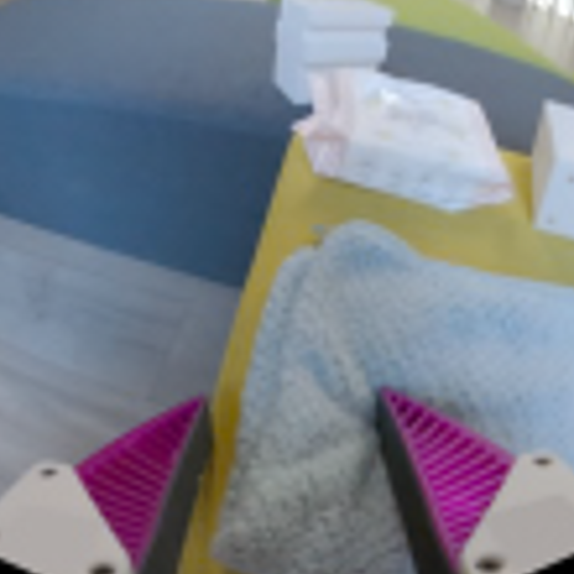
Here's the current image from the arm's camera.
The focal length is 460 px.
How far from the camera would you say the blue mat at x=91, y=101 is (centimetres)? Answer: 48.0
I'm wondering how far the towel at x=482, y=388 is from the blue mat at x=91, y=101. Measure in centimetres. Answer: 51.0
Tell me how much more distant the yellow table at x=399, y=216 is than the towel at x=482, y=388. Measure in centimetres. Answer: 11.0
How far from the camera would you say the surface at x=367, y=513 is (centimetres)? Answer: 14.9
